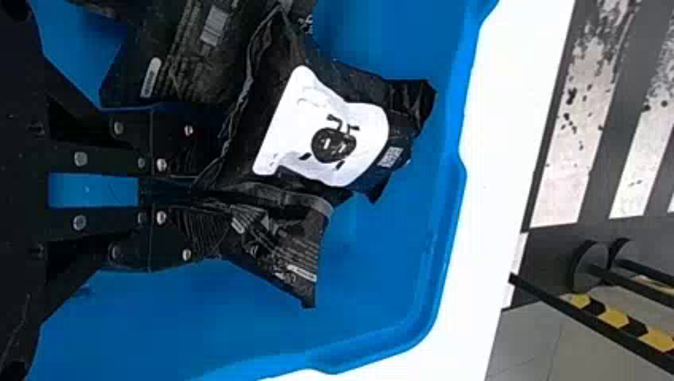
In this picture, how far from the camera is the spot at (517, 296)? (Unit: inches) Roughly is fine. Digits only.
66

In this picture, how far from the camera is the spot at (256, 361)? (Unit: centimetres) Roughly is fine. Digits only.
18

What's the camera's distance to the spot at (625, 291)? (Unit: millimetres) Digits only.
2108

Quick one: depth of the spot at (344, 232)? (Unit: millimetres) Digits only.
252

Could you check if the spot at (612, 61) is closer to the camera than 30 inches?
Nope.

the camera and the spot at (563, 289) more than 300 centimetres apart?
Nope.

